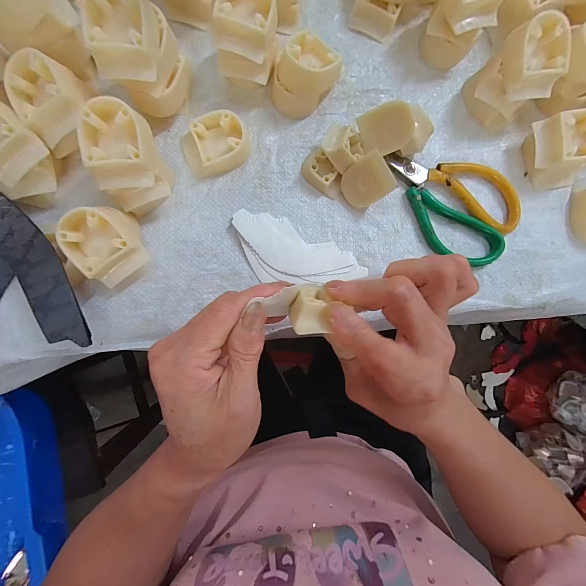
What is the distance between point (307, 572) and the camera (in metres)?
0.175

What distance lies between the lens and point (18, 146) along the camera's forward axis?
224mm

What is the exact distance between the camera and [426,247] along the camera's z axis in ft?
0.958

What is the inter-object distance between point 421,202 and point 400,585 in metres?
0.292

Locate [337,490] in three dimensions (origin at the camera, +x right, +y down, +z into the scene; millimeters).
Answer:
(37, 164, 242)

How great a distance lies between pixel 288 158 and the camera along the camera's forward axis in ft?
0.940

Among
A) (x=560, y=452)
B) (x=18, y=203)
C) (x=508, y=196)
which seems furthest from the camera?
(x=560, y=452)

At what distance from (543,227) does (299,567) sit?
0.368 m

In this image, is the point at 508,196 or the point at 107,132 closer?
the point at 107,132

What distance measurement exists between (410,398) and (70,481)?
0.609 metres

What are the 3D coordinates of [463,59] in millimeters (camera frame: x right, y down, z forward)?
(183, -252, 311)

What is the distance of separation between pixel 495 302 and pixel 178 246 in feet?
1.044

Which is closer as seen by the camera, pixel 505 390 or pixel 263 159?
pixel 263 159

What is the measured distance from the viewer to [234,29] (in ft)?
0.779

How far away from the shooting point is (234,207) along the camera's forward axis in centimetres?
27.9

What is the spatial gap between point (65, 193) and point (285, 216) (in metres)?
0.208

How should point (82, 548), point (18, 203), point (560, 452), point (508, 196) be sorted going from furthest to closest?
point (560, 452)
point (508, 196)
point (18, 203)
point (82, 548)

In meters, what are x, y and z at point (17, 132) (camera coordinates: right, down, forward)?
(-0.210, -0.123, 0.219)

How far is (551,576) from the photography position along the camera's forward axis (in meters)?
0.196

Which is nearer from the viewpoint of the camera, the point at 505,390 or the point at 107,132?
the point at 107,132

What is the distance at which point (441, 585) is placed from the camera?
0.173m

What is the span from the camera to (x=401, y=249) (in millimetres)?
291

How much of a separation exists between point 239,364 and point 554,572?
0.841 ft
